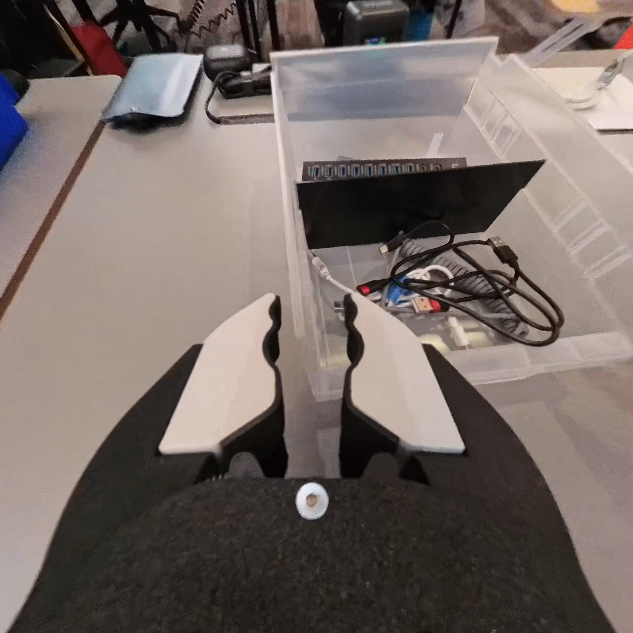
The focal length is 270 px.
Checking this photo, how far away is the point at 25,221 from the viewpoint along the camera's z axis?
0.995 feet

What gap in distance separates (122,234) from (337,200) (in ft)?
0.76

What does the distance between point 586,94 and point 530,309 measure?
14.97 inches

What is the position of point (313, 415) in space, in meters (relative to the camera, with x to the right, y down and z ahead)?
(-0.002, 0.074, 0.197)

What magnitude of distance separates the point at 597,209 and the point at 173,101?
0.49 metres

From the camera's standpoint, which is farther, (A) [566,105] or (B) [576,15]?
(B) [576,15]

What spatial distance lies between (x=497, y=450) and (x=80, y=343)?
29.4cm

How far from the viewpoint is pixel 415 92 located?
0.901 feet

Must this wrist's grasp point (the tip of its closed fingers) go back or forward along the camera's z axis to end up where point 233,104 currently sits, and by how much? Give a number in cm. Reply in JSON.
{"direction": "forward", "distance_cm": 24.8}

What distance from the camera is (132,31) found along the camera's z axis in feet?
6.83

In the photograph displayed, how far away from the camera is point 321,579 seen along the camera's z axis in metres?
0.04

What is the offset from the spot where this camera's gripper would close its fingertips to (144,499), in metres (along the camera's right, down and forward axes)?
(-0.033, 0.046, -0.090)

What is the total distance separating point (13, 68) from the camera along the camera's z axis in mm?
492

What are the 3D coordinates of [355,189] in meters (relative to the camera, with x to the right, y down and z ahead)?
(0.030, -0.099, 0.208)

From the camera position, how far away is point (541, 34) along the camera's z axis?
2.02 metres

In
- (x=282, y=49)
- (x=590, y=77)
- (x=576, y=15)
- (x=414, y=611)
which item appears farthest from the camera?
(x=282, y=49)

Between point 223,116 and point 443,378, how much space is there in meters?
0.45

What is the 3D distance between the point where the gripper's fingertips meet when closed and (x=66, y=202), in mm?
348

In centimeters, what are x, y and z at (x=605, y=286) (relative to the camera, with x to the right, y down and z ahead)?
(19.3, -2.0, 17.7)

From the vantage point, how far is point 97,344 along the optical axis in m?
0.23

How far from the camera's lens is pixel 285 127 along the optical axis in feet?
0.75

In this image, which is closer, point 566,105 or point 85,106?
point 566,105

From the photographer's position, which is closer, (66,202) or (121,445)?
(121,445)

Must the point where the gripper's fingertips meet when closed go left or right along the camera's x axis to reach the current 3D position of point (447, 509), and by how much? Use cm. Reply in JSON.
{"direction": "right", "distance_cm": 2.5}

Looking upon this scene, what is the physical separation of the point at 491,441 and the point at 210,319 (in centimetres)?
21.9

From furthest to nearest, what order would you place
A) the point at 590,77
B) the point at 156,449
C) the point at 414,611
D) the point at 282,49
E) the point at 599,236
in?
1. the point at 282,49
2. the point at 590,77
3. the point at 599,236
4. the point at 156,449
5. the point at 414,611

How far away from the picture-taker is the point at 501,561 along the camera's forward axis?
42mm
